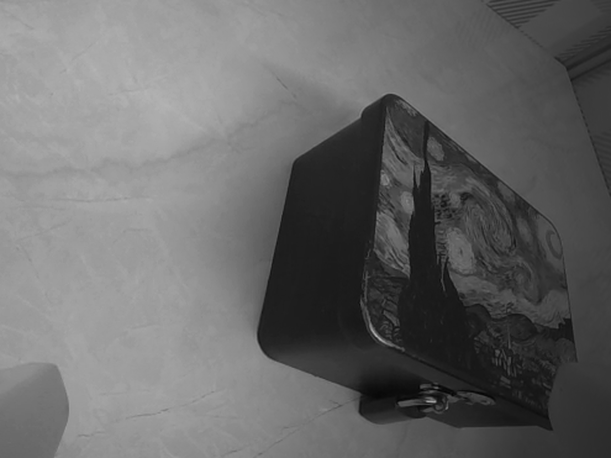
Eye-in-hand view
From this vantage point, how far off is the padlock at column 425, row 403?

Approximately 24.1 cm

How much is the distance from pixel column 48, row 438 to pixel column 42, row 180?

Approximately 13.1 cm

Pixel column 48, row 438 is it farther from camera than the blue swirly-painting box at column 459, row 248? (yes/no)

No

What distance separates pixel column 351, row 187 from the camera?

Approximately 22.1 cm

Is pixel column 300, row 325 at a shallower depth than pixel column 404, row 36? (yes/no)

Yes

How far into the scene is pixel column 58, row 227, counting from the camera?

Approximately 19.2 cm

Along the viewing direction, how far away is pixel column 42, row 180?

Approximately 19.3 cm

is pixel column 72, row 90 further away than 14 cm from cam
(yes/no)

Yes

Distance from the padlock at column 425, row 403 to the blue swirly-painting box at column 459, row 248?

Approximately 7.7 cm

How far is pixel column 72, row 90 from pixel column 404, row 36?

Approximately 31.6 cm

